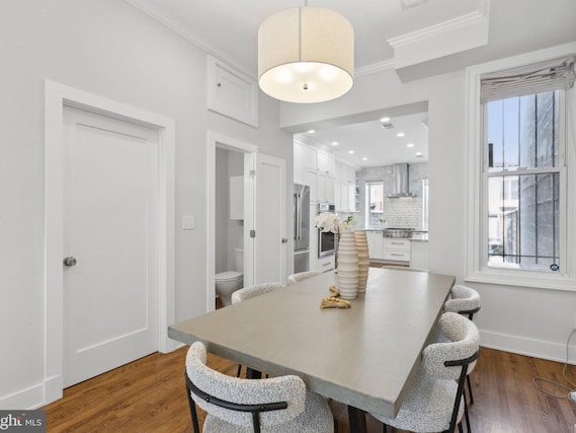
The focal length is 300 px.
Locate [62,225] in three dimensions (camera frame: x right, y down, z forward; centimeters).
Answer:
(-146, 6, 198)

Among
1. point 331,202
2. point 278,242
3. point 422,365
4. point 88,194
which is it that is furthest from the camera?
point 331,202

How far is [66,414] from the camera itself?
5.86 ft

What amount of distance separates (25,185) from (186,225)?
45.3 inches

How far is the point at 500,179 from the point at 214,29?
2.94 m

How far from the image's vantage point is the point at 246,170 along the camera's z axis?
350 cm

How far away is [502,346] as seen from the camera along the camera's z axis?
8.37 feet

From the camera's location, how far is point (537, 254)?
2.55 meters

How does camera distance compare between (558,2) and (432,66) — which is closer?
(558,2)

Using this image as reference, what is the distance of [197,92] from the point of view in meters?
2.83

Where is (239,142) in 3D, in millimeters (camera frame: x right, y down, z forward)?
(-526, -811, 3265)

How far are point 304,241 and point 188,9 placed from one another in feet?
11.0

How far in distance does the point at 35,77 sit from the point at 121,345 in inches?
76.4

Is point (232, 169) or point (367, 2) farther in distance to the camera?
point (232, 169)

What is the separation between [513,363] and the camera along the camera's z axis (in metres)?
2.31

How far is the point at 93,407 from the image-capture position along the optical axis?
1.86m

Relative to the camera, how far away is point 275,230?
376cm

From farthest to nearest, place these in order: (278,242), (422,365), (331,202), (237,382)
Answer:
1. (331,202)
2. (278,242)
3. (422,365)
4. (237,382)

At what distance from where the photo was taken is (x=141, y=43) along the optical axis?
7.84ft

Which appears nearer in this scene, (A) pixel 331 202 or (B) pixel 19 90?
(B) pixel 19 90

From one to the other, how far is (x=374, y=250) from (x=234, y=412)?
23.4 ft

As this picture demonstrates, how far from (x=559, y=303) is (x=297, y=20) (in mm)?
2919

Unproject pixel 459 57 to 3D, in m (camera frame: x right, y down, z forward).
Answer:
(1.49, -1.38, 2.50)
